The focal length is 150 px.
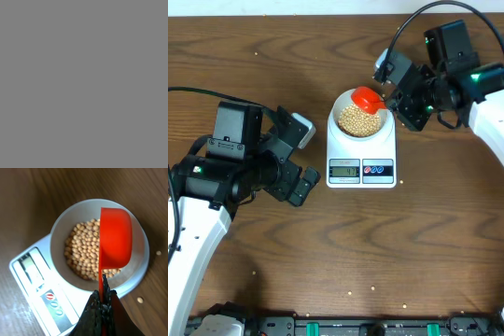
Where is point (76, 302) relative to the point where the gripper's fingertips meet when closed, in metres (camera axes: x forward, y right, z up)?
(0.144, -0.021, -0.044)

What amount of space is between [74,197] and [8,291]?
0.693 ft

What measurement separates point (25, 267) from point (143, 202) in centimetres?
24.3

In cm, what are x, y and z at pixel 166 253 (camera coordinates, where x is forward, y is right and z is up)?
(25.5, 14.6, -0.3)

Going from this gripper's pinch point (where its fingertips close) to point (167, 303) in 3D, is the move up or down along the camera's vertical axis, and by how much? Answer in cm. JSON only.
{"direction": "down", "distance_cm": 5.3}

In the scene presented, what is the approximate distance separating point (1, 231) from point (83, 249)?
17.8 centimetres

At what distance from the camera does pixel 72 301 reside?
0.24 metres

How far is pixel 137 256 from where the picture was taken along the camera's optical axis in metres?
0.19

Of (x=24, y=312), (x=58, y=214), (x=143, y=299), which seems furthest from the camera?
(x=58, y=214)

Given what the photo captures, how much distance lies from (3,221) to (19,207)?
4.1cm

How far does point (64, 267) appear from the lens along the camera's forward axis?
0.680 ft

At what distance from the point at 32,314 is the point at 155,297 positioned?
21.1cm

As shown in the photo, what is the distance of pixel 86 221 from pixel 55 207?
3.78 inches

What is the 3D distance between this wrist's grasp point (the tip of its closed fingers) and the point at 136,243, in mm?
124

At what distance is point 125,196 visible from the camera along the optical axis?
28.3 centimetres

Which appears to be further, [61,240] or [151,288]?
[151,288]

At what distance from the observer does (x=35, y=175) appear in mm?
316

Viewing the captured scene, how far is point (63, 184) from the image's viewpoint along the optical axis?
1.000ft

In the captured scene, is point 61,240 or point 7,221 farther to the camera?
point 7,221

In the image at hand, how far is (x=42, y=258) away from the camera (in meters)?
0.26

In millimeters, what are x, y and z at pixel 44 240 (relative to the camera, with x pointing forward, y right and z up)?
(264, -67, 19)

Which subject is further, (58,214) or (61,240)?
(58,214)

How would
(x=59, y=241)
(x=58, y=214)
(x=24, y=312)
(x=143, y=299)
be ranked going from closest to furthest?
(x=59, y=241) < (x=143, y=299) < (x=24, y=312) < (x=58, y=214)

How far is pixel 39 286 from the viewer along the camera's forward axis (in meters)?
0.26

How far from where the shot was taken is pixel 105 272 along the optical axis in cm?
21.8

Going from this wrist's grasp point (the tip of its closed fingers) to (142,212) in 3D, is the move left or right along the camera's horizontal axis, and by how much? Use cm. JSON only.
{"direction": "right", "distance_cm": 10.1}

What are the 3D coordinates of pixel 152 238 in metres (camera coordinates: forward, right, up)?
(0.262, 0.125, 0.025)
